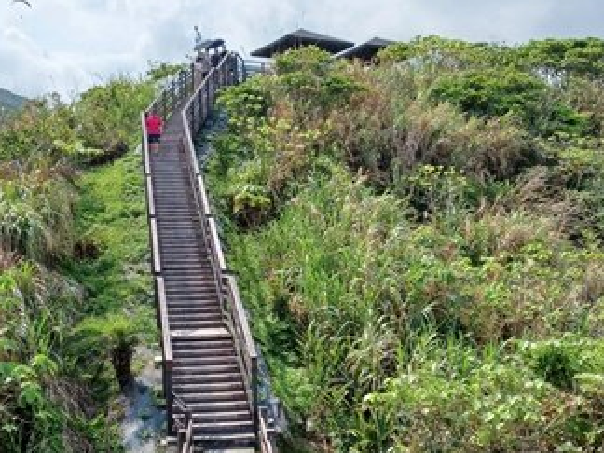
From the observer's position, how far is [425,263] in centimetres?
1135

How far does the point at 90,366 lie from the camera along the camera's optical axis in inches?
424

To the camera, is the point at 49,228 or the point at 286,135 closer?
the point at 49,228

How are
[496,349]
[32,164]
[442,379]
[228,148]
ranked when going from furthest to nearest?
1. [228,148]
2. [32,164]
3. [496,349]
4. [442,379]

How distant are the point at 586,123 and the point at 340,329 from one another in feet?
44.3

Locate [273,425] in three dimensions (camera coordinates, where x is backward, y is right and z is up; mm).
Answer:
(-9466, -389, -2682)

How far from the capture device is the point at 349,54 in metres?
35.7

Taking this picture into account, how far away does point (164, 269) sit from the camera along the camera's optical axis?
13.7 m

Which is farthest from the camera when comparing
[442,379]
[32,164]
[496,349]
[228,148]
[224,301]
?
[228,148]

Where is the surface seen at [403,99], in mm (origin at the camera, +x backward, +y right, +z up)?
(-20361, 2774, 3470)

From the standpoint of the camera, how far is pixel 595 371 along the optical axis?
7031mm

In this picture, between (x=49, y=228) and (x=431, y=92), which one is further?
(x=431, y=92)

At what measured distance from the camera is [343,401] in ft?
32.5

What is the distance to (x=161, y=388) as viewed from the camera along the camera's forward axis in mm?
10604

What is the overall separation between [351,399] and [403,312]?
154 cm

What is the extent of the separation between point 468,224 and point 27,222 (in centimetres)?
821

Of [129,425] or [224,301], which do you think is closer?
[129,425]

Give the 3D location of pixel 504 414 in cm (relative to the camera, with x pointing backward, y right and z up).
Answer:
(-639, 179, -167)

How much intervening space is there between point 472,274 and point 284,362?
321 cm

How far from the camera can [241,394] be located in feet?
33.5

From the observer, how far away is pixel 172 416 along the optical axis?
9.62 meters

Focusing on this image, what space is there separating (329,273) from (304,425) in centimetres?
308

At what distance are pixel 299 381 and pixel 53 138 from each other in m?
12.2
